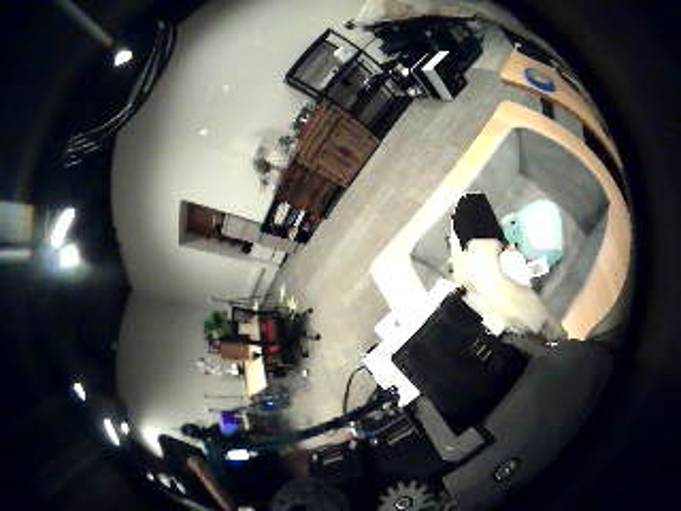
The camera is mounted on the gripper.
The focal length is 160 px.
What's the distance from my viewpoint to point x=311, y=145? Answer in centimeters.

about 162.9 cm

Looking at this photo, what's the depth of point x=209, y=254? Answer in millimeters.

about 2484 mm

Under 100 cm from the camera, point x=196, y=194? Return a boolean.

false

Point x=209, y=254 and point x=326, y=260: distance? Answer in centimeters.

about 227.5 cm

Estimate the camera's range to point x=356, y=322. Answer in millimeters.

about 1448 mm

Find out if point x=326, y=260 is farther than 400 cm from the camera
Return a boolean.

false

